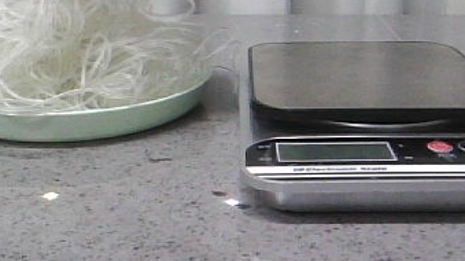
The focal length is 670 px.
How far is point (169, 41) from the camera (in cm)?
39.3
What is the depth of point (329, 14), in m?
0.833
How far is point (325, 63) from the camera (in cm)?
86.5
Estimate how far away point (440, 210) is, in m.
0.299
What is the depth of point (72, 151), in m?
0.376
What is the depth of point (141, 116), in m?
0.386
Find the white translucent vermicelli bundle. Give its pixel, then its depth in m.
(52, 33), 0.773 m
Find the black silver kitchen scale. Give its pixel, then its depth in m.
(416, 127), 0.342 m
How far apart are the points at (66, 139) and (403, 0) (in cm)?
54.9
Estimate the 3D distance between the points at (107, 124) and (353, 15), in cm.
51.7
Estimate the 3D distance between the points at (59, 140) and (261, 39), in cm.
44.3
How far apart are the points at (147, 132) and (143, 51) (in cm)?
4.7
